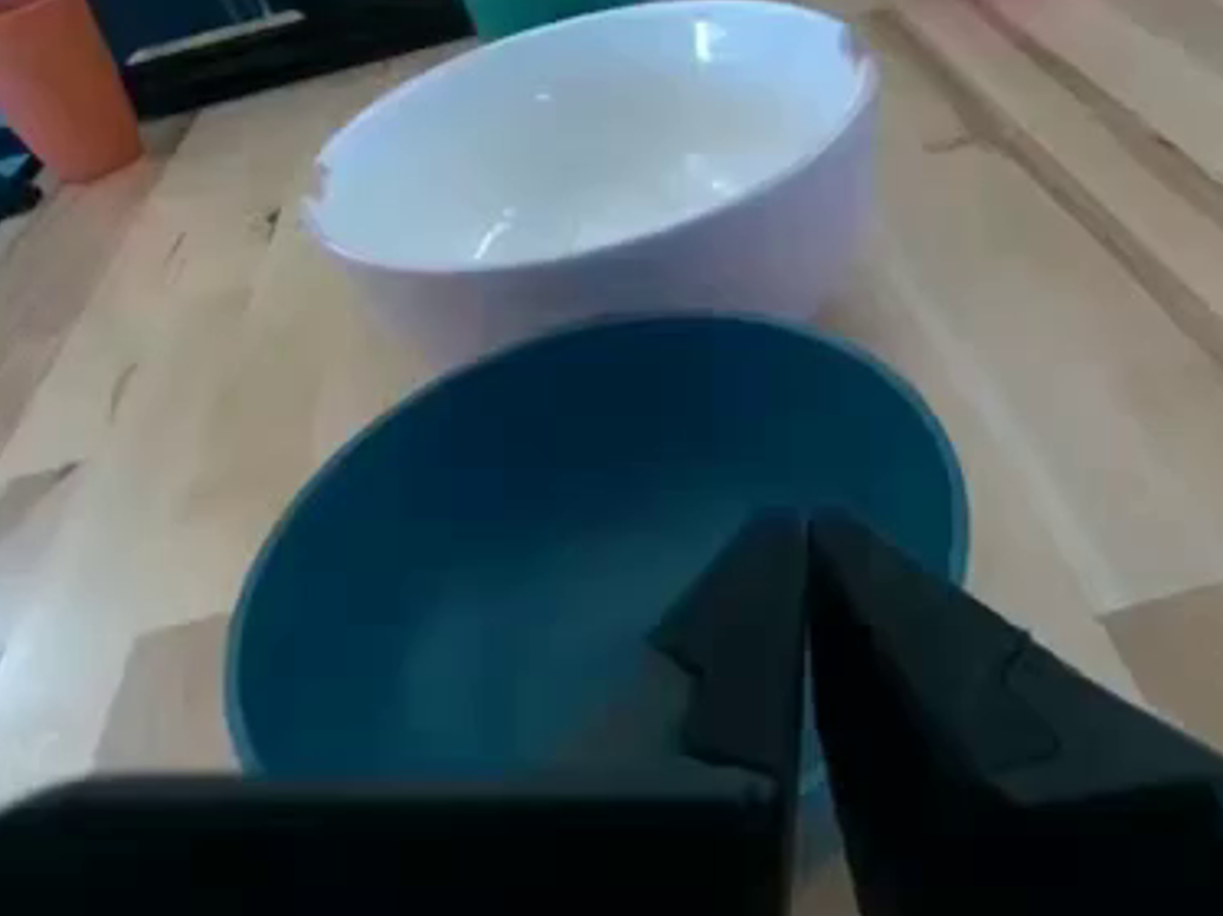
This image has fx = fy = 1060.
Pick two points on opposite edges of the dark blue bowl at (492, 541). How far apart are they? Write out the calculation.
Actual size: about 14.9 cm
Edges: (228, 692), (905, 386)
Size in the image = sqrt((905 - 228)^2 + (692 - 386)^2) = 743 px
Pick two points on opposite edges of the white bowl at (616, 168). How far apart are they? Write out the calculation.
Actual size: about 16.7 cm
Edges: (307, 214), (872, 141)
Size in the image = sqrt((872 - 307)^2 + (214 - 141)^2) = 570 px
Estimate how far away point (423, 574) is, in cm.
25.9
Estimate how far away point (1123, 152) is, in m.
0.428
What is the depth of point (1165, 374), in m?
0.321
